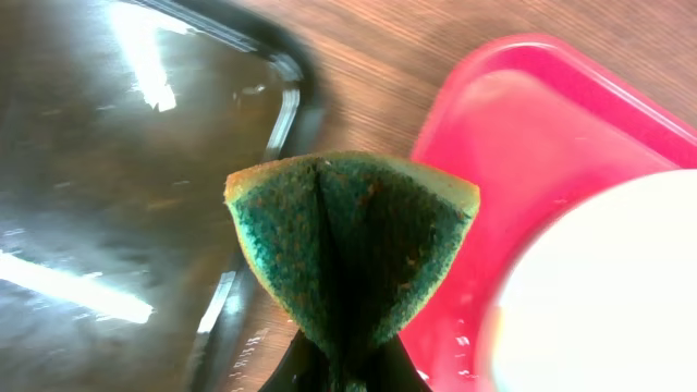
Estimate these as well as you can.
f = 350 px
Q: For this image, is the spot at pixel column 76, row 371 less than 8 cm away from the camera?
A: no
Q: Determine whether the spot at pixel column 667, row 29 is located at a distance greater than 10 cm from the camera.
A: yes
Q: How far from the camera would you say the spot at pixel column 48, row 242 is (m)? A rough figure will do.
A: 0.16 m
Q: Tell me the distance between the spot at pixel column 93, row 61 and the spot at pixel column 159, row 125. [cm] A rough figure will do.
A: 4 cm
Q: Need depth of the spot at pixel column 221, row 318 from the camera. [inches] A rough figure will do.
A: 8 in
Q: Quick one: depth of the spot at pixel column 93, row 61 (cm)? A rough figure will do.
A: 15 cm
